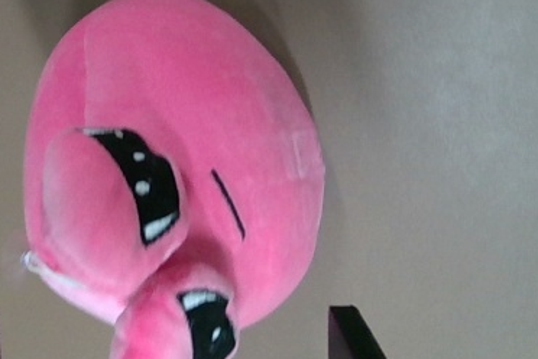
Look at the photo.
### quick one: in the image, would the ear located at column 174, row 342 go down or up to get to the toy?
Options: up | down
up

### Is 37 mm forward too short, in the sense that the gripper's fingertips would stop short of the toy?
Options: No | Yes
Yes

